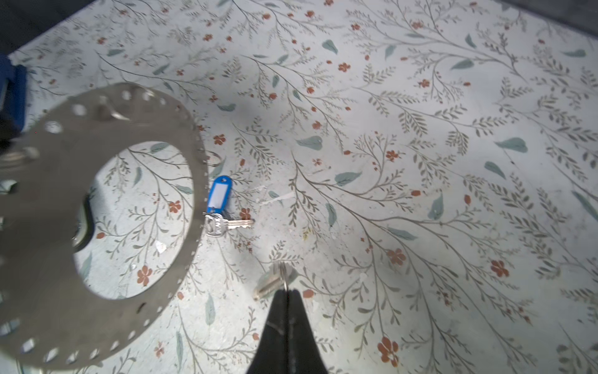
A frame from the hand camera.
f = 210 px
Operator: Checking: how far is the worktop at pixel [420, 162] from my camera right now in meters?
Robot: About 0.239 meters
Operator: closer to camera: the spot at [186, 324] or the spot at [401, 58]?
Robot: The spot at [186, 324]
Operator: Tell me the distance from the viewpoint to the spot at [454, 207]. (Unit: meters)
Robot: About 0.218 meters
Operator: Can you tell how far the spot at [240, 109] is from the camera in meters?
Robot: About 0.294 meters
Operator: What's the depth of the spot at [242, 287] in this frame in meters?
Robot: About 0.212 meters
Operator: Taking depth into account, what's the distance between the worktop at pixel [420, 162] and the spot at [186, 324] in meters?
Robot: About 0.296 meters
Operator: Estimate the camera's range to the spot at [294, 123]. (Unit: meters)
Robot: About 0.276 meters
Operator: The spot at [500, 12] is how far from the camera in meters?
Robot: About 0.308 meters
